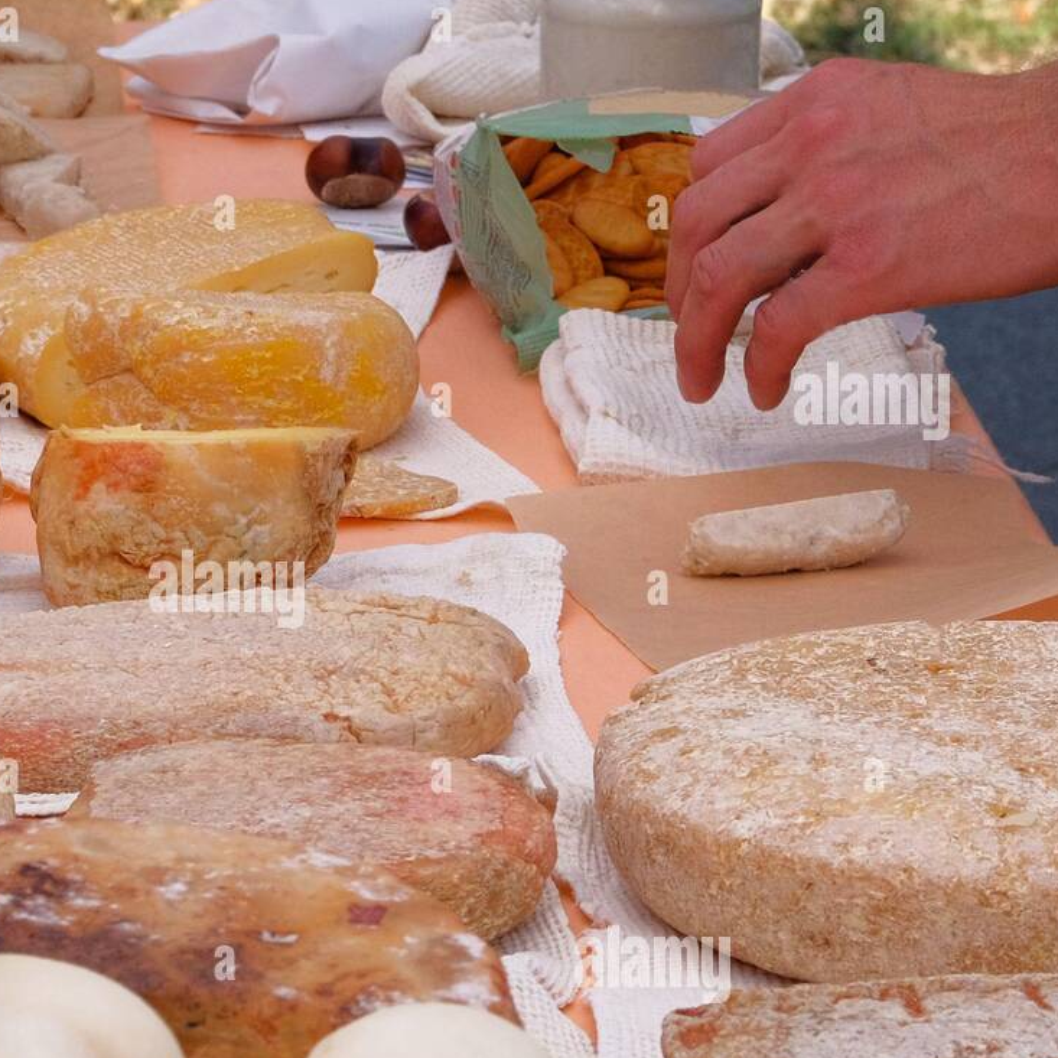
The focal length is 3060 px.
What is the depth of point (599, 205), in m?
1.602
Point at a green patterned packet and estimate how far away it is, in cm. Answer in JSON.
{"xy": [510, 214], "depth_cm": 159.9}
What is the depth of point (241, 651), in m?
1.191
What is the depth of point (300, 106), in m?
2.031
